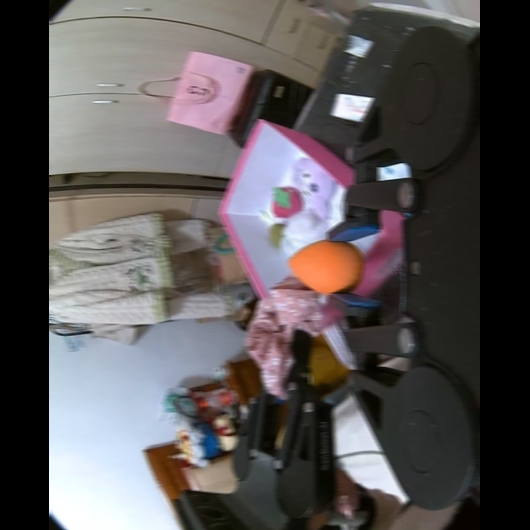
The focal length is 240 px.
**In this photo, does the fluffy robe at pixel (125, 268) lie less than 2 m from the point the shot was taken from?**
yes

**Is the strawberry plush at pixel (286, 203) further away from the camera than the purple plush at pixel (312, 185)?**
yes

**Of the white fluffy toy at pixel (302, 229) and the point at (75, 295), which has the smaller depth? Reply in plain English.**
It looks like the white fluffy toy at pixel (302, 229) is nearer.

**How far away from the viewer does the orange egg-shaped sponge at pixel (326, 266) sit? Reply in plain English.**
The depth is 0.138 m.

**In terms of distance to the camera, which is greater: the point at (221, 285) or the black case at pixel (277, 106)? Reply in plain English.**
It would be the point at (221, 285).

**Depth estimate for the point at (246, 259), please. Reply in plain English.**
Depth: 0.413 m.

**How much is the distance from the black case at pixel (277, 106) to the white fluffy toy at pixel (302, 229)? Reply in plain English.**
approx 0.716 m

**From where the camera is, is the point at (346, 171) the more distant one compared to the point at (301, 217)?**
no

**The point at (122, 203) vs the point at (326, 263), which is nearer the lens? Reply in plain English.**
Pretty sure it's the point at (326, 263).

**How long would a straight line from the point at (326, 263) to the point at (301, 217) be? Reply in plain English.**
That's roughly 0.255 m.

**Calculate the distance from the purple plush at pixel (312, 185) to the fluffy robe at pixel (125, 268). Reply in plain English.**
~0.918 m

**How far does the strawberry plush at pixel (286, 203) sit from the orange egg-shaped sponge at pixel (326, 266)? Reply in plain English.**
0.307 m or so.

